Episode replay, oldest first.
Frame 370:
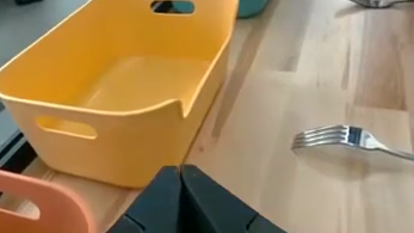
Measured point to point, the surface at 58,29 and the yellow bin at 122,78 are 8.8 cm apart.
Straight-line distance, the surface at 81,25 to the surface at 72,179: 15.2 cm.
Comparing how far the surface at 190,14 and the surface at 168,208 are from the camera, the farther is the surface at 190,14.
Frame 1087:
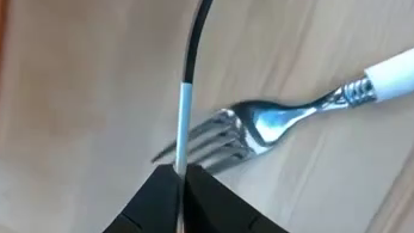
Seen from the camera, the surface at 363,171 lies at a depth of 16.7 cm.
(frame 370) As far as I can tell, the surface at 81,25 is 35.3 cm from the camera.
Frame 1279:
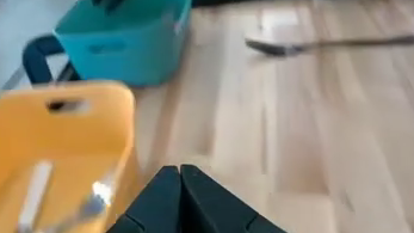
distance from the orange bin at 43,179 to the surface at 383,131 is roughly 29.9 cm
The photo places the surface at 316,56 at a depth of 45.3 cm.
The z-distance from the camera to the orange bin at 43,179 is 33.6 cm.
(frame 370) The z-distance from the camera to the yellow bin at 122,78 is 38.8 cm.
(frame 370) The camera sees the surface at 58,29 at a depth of 32.1 cm.
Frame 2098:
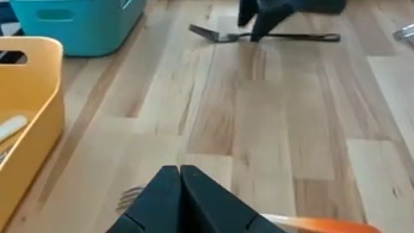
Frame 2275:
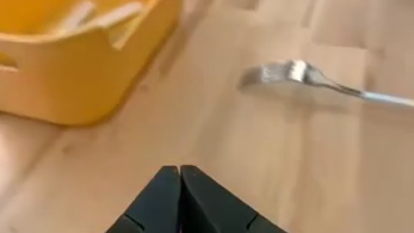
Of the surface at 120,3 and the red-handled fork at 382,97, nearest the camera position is the red-handled fork at 382,97.
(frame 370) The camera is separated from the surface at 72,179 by 28.3 cm.
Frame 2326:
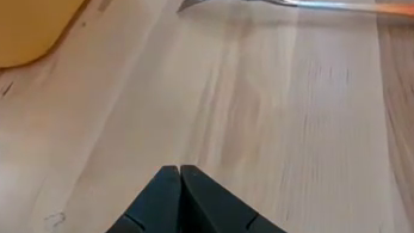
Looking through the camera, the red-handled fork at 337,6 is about 25.4 cm away.
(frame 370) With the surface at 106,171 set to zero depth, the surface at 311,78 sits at 11.8 cm.
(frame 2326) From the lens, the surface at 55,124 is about 20.7 cm away.
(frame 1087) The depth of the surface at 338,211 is 17.3 cm.
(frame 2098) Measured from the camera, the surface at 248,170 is 30.6 cm away.
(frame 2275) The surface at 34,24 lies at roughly 33.7 cm from the camera.
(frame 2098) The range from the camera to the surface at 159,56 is 46.0 cm.
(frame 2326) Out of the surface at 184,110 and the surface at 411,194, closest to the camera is the surface at 411,194.
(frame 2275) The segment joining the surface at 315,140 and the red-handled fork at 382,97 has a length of 5.7 cm.
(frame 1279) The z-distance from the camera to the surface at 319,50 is 46.1 cm.
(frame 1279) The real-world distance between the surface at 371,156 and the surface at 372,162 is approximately 0.6 cm.
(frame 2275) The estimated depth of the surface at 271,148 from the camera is 24.0 cm.
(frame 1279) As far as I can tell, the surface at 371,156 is 32.8 cm from the camera.
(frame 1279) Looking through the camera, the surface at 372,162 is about 32.4 cm away.
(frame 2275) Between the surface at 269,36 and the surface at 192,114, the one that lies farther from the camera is the surface at 269,36.
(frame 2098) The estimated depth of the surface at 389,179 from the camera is 29.8 cm.
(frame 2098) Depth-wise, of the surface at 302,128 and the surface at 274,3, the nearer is the surface at 302,128.
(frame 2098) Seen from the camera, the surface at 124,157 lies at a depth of 31.8 cm.
